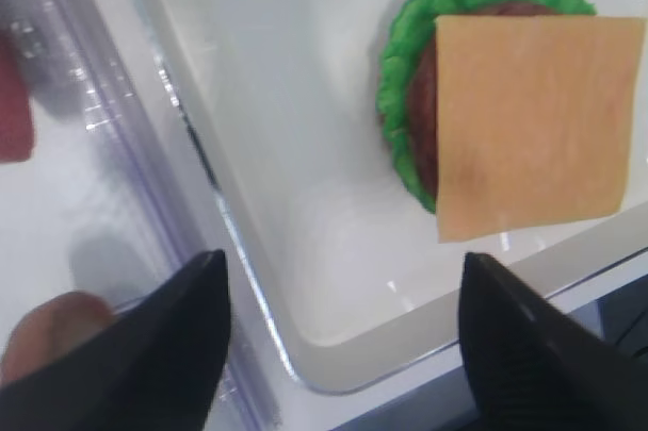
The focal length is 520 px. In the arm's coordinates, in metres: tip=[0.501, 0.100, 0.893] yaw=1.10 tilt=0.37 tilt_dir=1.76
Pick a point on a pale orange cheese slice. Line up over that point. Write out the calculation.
Pale orange cheese slice: pixel (536, 90)
Going straight down, the gripper lands at: (267, 180)
Gap right in the image ≈ 0.096 m
Gap up in the image ≈ 0.038 m
Image right, in the arm's axes = (cos(yaw), sin(yaw)) = (cos(1.10), sin(1.10)) = (0.454, 0.891)
Image up, in the arm's axes = (-sin(yaw), cos(yaw)) = (-0.891, 0.454)
Move = gap right × image right + gap up × image up = 0.096 × (0.454, 0.891) + 0.038 × (-0.891, 0.454) = (0.010, 0.103) m
Target = tip + move = (0.501, 0.100) + (0.010, 0.103) = (0.511, 0.203) m
Length of the move = √(0.010² + 0.103²) = 0.103 m
Lined up before the move (within 0.02 m)? 0.103 ≥ 0.02, so no
